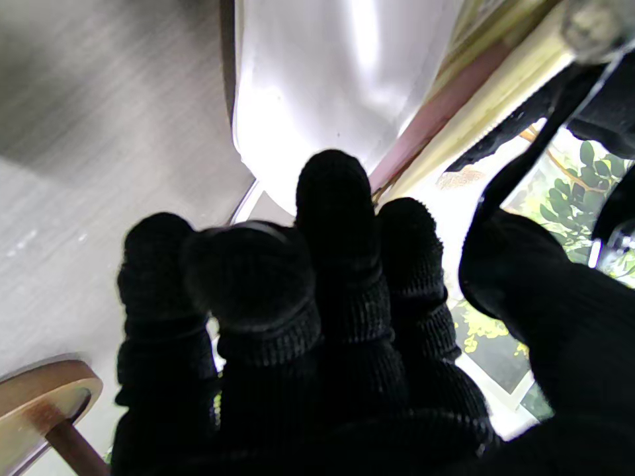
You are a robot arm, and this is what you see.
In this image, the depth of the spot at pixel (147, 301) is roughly 8.4 centimeters.
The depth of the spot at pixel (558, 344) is 6.1 centimeters.
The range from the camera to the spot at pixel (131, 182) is 13.6 centimeters.
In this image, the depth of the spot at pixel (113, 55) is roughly 9.3 centimeters.
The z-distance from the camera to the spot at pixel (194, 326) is 9.4 centimeters.
